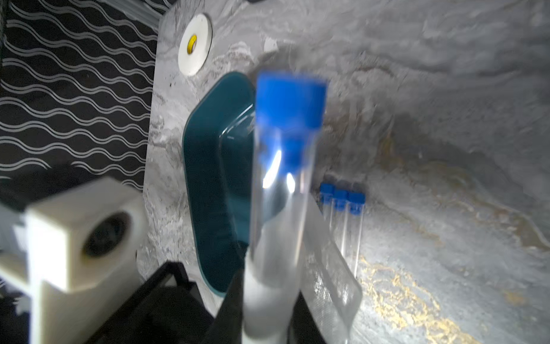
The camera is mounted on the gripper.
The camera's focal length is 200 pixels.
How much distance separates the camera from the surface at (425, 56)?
182 mm
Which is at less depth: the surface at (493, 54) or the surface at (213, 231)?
The surface at (493, 54)
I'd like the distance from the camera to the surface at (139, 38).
612 mm
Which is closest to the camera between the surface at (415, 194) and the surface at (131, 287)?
The surface at (131, 287)
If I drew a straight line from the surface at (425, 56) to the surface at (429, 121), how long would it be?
56 mm
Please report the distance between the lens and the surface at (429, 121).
178 mm
